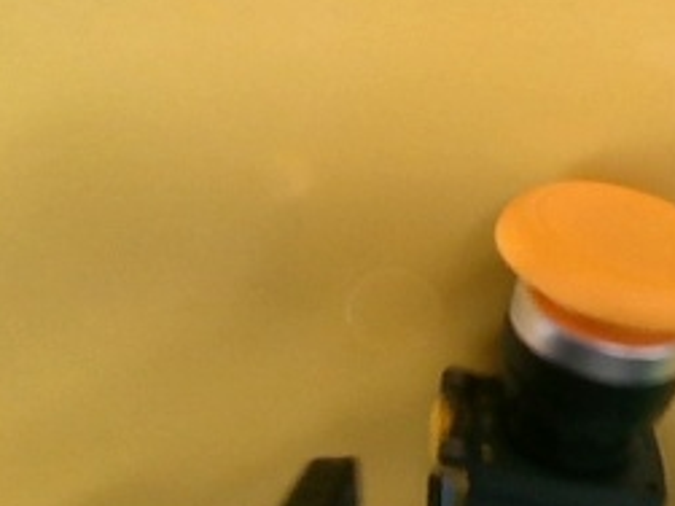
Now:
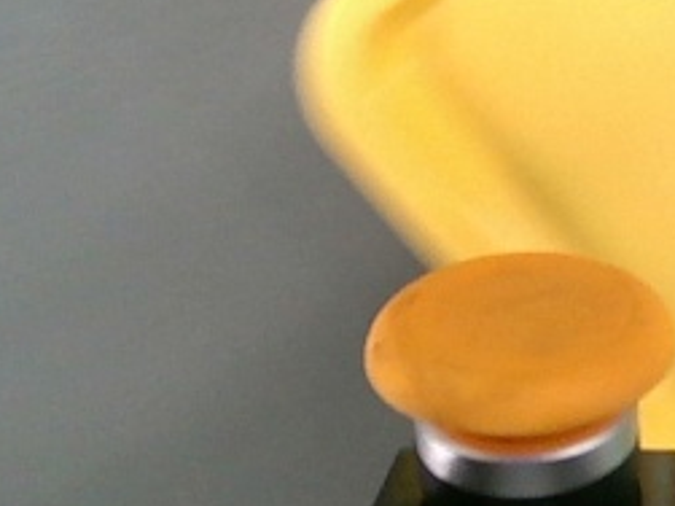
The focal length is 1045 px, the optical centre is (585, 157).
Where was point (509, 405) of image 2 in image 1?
moved
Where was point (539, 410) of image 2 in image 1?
moved
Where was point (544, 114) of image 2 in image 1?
out of view
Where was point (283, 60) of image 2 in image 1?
out of view
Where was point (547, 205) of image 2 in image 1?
out of view
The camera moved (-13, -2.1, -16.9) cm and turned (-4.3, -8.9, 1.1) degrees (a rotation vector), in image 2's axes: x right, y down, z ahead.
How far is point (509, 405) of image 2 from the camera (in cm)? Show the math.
In image 1: it moved, so can't triangulate
Depth ≈ 12.1 cm
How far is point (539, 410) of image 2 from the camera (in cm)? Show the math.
In image 1: it moved, so can't triangulate
Depth ≈ 12.0 cm
